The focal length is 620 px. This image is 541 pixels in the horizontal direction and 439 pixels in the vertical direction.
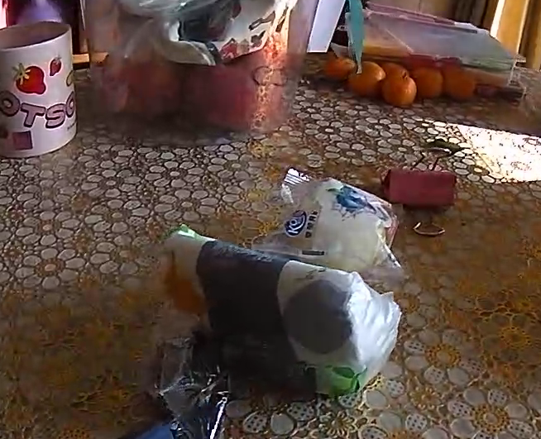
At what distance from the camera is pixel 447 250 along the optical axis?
39.5cm

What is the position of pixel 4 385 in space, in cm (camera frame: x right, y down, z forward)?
(-13.5, 7.8, 28.2)

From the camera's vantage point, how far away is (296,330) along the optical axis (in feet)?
0.838

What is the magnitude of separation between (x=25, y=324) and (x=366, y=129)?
34.7 cm

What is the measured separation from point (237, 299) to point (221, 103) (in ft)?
0.875

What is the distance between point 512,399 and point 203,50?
0.334 m

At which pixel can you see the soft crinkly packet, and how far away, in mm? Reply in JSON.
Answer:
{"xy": [290, 313], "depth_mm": 251}

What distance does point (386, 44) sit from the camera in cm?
63.4

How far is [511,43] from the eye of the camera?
1714 millimetres

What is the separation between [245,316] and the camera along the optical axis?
0.267 m

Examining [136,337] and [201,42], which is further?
[201,42]

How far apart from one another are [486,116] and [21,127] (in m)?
0.439

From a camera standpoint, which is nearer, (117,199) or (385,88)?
(117,199)

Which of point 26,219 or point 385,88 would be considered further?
point 385,88

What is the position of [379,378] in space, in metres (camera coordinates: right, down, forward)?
(0.053, 0.079, 0.297)

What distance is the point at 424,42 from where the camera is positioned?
2.081 feet

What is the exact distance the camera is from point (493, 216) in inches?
17.13

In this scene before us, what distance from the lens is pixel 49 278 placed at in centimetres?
35.3
